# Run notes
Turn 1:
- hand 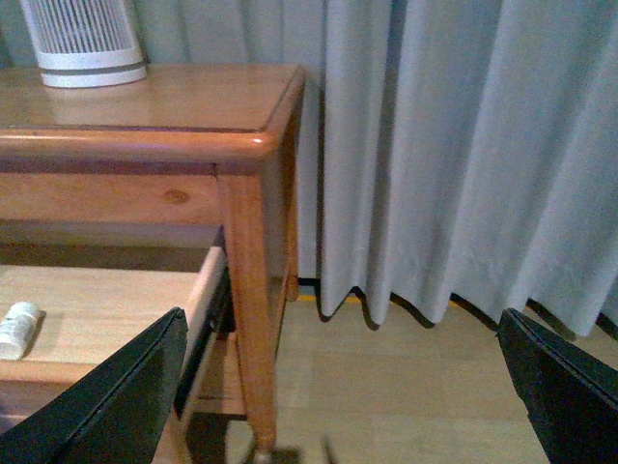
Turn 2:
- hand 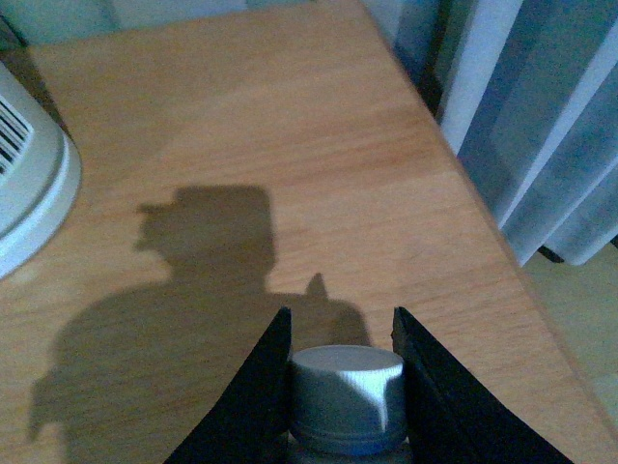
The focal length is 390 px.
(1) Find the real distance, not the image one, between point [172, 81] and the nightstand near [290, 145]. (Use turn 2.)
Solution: Approx. 4.5 inches.
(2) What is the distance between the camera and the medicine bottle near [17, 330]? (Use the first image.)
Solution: Approx. 13.3 inches.
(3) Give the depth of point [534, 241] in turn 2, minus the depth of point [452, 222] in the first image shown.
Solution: -7.1 inches.
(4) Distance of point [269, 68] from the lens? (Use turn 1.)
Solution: Approx. 25.3 inches.
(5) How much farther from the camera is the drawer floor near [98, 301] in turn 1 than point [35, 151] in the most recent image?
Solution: 8.3 inches.
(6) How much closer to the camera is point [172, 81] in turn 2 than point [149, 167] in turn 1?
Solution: 2.2 inches.
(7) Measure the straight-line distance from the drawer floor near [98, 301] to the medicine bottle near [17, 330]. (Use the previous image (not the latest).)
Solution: Approx. 3.0 inches.
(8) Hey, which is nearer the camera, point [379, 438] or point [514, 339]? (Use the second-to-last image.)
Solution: Point [514, 339].
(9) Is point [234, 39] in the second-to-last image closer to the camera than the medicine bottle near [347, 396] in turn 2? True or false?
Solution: False.
